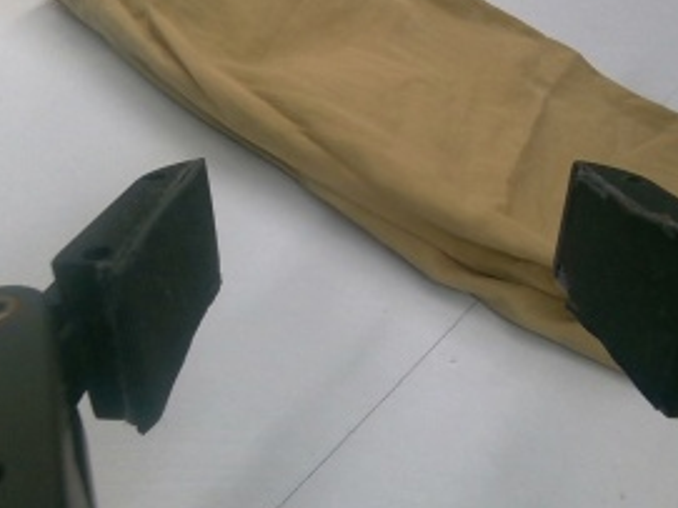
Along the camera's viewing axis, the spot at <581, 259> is 10 centimeters out.
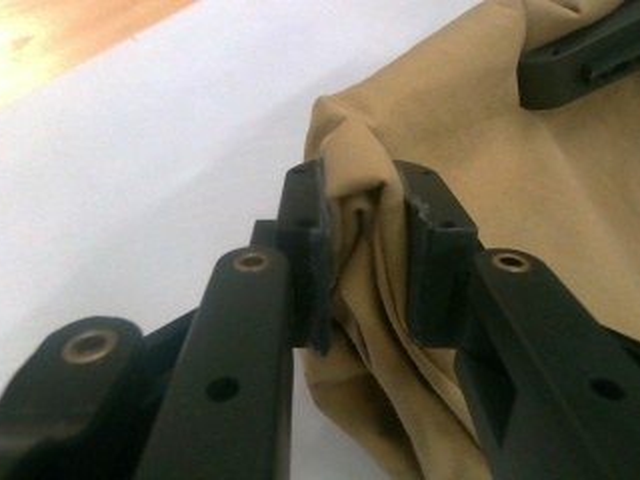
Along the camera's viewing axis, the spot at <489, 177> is 14 centimeters out.
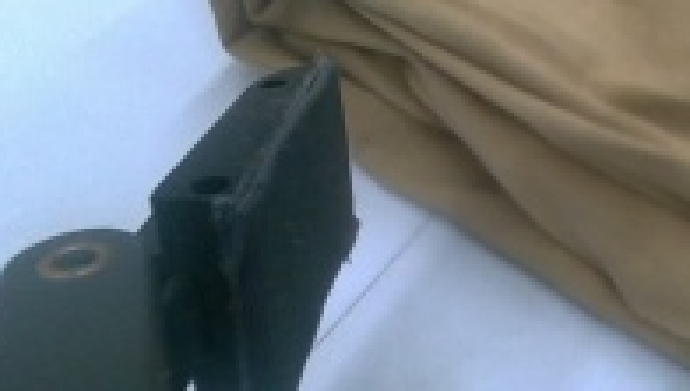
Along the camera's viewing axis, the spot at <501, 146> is 14 centimeters out.
